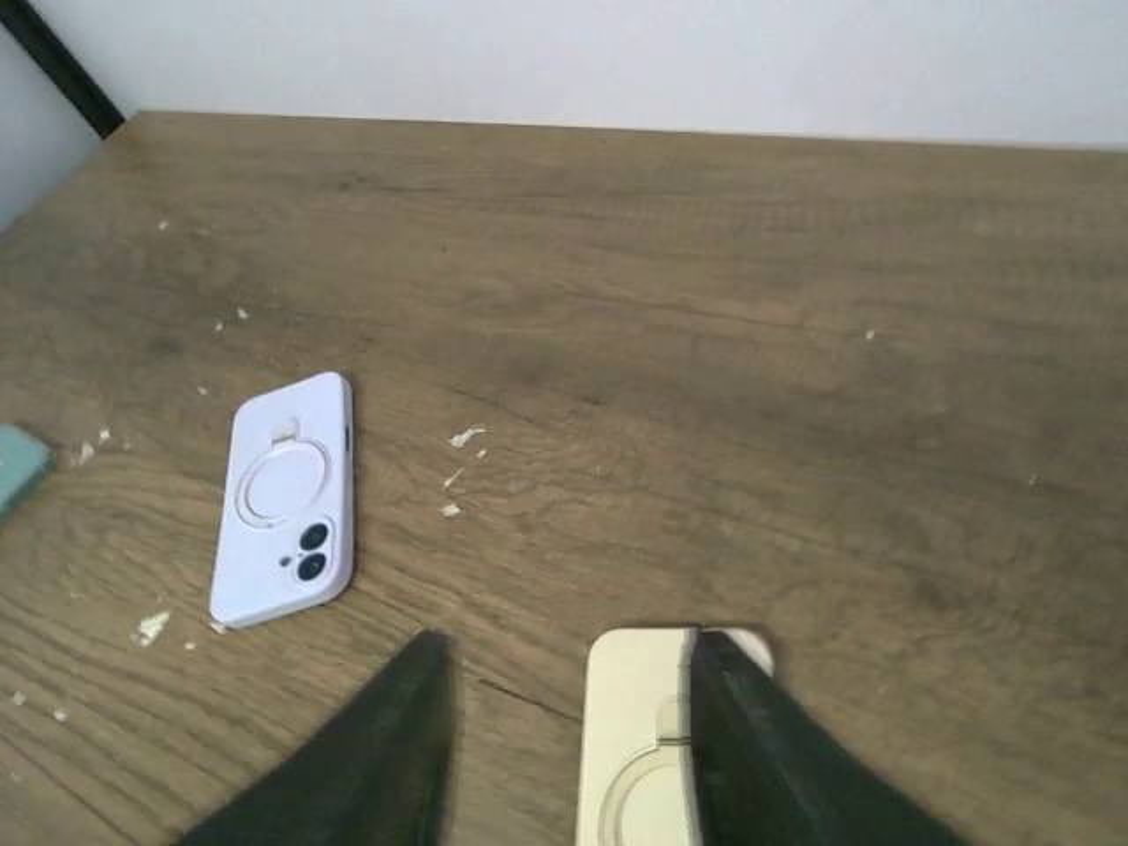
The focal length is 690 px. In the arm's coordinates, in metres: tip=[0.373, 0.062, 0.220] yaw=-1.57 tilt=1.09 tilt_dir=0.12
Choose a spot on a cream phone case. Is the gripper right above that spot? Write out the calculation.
Cream phone case: at (637, 783)
Going straight down, the gripper lands at: (687, 835)
Error right in the image ≈ -0.018 m
Error up in the image ≈ 0.018 m
Image right, in the arm's axes = (cos(yaw), sin(yaw)) = (cos(-1.57), sin(-1.57)) = (0.001, -1.000)
Image up, in the arm's axes = (-sin(yaw), cos(yaw)) = (1.000, 0.001)
Move = error right × image right + error up × image up = -0.018 × (0.001, -1.000) + 0.018 × (1.000, 0.001) = (0.018, 0.018) m
New position = tip + move = (0.373, 0.062) + (0.018, 0.018) = (0.391, 0.080) m
Distance to move = √(0.018² + 0.018²) = 0.025 m
Lined up (within 0.02 m)? 0.025 ≥ 0.02, so no
